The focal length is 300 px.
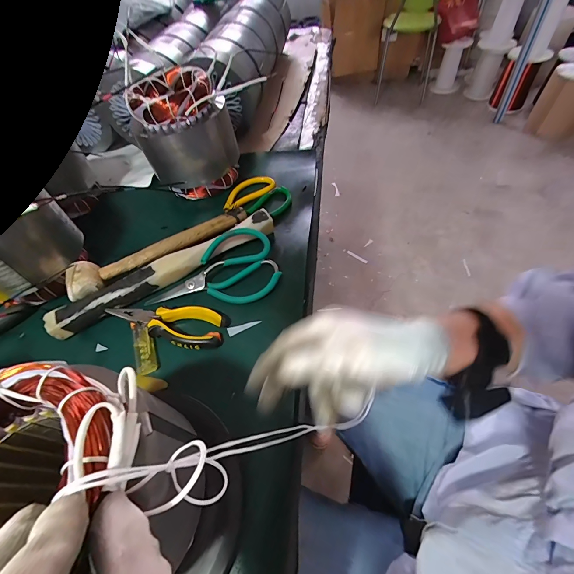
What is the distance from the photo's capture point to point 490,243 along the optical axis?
148.3 centimetres

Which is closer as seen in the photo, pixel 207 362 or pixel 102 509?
pixel 102 509

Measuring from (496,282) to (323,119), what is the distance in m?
1.18

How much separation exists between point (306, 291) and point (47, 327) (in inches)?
12.96

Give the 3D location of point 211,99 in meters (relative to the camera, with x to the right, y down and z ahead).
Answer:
(-0.114, -0.282, 0.453)

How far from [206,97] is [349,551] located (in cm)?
66.1

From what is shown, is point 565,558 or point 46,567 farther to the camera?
point 565,558

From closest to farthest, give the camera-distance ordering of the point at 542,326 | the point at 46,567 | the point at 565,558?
the point at 46,567 → the point at 565,558 → the point at 542,326

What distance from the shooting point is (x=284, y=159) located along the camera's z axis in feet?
1.94

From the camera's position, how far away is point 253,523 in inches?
10.53

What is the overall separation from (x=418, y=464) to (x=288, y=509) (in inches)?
9.68

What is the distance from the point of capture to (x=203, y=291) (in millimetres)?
410

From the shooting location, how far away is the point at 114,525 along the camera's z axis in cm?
13.5

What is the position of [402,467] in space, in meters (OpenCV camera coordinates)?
(0.169, 0.264, 0.441)

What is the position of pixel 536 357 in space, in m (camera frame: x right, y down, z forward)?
(0.232, 0.065, 0.280)

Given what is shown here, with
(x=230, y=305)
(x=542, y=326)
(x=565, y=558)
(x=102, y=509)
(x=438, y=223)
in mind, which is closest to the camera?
(x=102, y=509)

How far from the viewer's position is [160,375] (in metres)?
0.35

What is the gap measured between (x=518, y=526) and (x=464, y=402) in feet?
0.31

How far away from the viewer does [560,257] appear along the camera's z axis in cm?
136.7

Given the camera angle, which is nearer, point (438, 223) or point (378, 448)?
point (378, 448)

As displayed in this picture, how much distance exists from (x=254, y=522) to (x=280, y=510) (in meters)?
0.03

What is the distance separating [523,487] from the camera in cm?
25.5

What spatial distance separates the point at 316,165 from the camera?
57.8 cm
